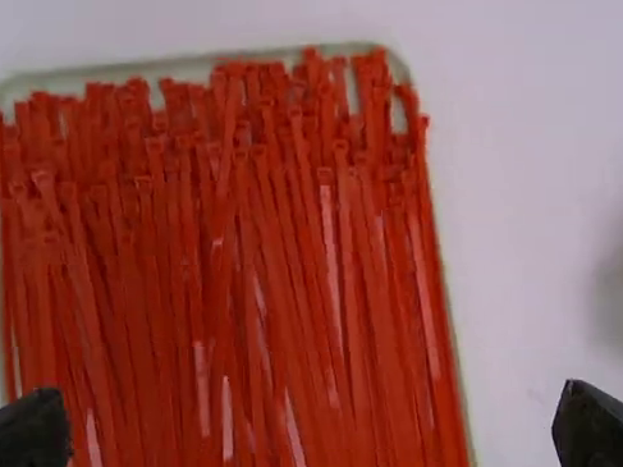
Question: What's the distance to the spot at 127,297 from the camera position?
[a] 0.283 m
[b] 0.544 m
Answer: [a]

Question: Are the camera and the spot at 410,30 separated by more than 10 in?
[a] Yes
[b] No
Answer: [a]

